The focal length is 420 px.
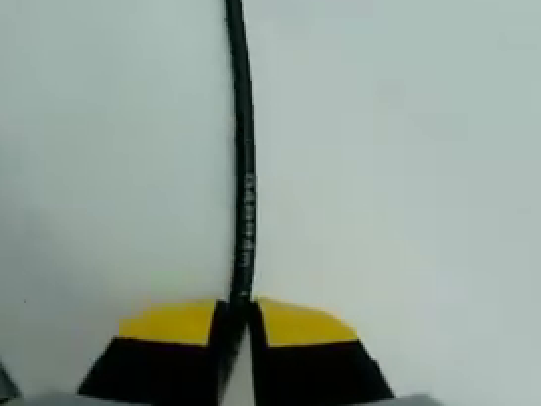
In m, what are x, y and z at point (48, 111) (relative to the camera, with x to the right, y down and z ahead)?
(-0.078, -0.030, 0.130)

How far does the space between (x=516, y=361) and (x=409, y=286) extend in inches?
2.30

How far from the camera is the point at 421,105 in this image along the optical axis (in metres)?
0.145

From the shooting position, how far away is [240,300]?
0.123 metres

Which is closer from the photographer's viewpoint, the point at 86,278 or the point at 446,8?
the point at 86,278

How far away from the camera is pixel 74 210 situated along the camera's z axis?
12.6 cm

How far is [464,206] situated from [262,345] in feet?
0.290

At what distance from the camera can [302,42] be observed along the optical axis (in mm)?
145

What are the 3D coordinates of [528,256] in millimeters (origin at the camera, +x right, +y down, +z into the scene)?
(99, 25, 140)

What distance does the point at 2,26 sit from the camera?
0.134 meters

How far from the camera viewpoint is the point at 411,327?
5.15 inches

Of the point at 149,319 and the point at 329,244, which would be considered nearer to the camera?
the point at 149,319

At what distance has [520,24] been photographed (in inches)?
6.29

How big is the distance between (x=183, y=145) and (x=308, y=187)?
0.043 m

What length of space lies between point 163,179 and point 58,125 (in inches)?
1.69

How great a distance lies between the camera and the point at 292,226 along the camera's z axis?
0.435ft

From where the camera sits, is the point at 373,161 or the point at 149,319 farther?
the point at 373,161
